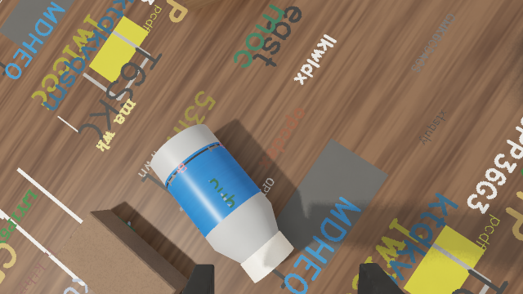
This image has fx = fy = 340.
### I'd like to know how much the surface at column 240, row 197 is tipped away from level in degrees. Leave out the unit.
37

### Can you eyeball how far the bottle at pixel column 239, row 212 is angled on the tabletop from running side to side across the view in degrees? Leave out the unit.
50

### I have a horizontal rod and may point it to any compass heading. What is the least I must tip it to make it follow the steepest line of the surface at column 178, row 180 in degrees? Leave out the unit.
23

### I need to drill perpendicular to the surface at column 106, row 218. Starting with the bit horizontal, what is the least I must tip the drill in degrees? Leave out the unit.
0

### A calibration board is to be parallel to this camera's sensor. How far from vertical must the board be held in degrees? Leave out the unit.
79

